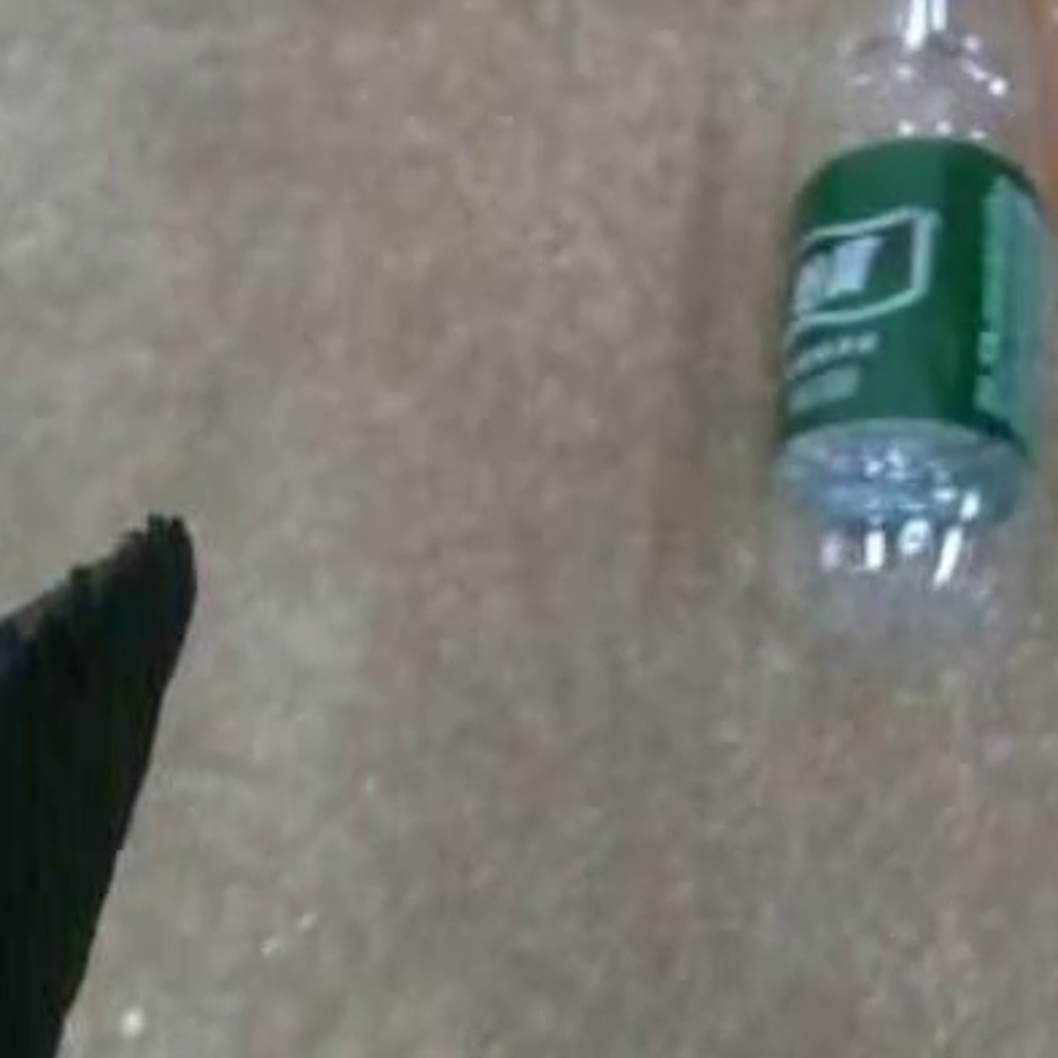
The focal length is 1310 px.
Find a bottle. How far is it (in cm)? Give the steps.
Pixel: (919, 241)
Edge pixels: (804, 185), (1040, 202)
Apparent size = √((1040 − 804)² + (202 − 185)²) = 237 px
True size ≈ 5.8 cm
Depth = focal length × true size ÷ apparent size = 1310 × 5.8 ÷ 237 = 32.1 cm
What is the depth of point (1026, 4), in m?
0.35
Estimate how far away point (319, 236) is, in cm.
37.7
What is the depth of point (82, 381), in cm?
37.0
